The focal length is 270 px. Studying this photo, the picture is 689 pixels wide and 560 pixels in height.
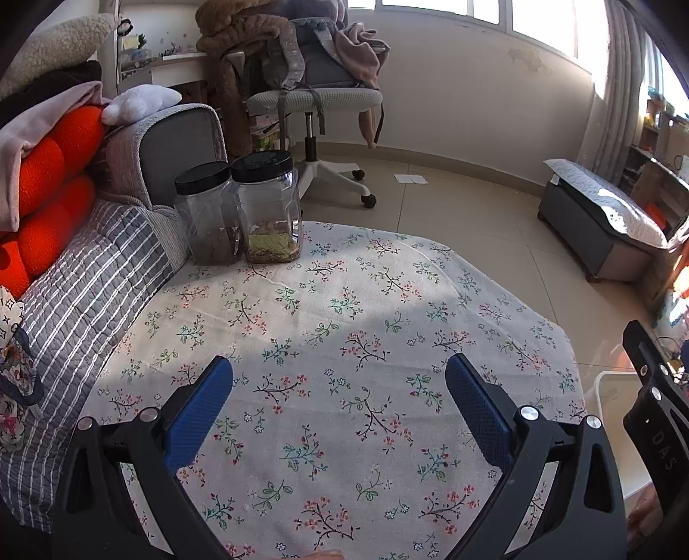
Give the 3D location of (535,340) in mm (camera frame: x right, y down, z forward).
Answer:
(277, 78, 295)

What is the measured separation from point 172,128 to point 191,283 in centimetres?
27.0

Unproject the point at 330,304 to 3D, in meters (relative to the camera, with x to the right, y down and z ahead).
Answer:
(-0.012, 0.026, 0.353)

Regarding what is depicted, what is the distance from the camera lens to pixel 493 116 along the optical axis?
117.7 cm

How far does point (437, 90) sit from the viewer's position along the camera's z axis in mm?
1192

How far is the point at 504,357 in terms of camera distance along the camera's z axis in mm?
282

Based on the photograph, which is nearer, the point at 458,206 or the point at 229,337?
the point at 229,337

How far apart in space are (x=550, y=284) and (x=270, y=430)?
101.2 cm

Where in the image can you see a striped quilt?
[77,293]

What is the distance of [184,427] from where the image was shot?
66 millimetres

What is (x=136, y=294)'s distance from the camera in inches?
12.85

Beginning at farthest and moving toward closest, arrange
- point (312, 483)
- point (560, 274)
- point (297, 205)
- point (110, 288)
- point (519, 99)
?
point (519, 99)
point (560, 274)
point (297, 205)
point (110, 288)
point (312, 483)

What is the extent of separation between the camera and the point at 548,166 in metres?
0.939

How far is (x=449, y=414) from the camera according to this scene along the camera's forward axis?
0.237m

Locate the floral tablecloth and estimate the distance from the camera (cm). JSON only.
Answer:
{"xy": [353, 310], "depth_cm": 34.5}

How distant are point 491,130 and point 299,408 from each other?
1776 mm

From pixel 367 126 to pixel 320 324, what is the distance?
107.4 cm

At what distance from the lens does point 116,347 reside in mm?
282

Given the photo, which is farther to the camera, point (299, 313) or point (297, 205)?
point (297, 205)
